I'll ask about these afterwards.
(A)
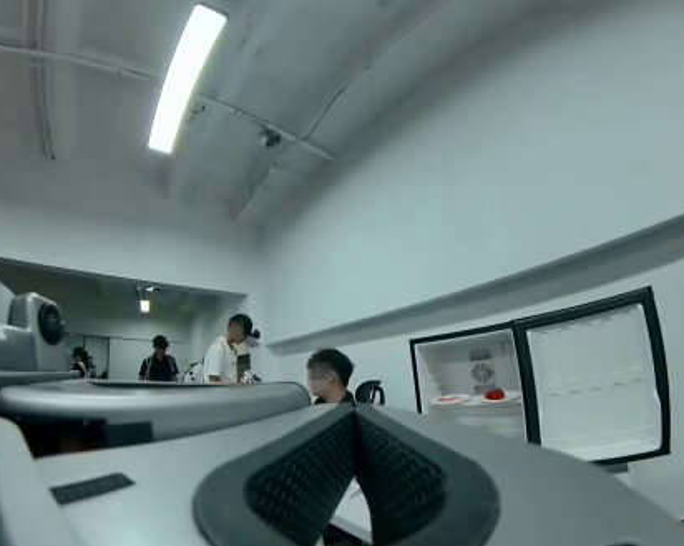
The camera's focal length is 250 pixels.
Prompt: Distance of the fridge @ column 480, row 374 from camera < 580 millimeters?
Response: no

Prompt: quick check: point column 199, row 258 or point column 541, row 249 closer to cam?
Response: Point column 541, row 249 is the nearer one.

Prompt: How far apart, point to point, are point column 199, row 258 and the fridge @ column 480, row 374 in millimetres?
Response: roughly 3178 millimeters

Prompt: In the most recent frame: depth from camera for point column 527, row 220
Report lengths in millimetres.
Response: Close to 1029 millimeters.

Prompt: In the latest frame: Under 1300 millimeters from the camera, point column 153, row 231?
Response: no

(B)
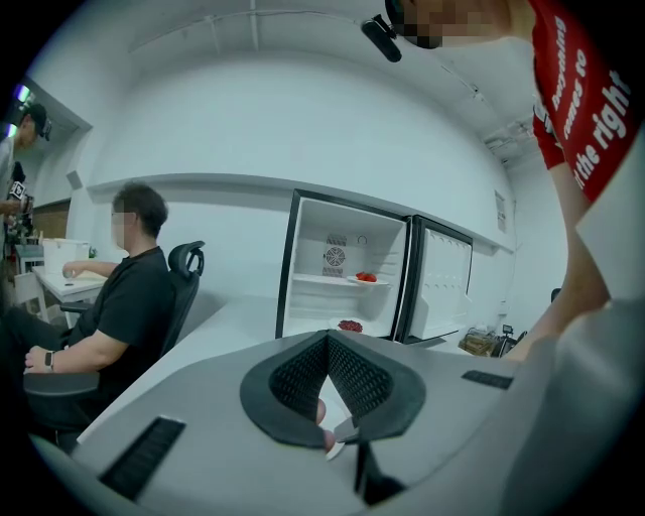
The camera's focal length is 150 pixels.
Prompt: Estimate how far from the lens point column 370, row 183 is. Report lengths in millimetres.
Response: 917 millimeters.

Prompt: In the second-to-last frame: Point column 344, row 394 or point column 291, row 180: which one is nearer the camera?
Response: That would be point column 344, row 394.

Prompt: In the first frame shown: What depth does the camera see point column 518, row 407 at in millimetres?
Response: It's 757 millimeters away.

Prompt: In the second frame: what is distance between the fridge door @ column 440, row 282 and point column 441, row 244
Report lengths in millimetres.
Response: Roughly 150 millimeters in a straight line.

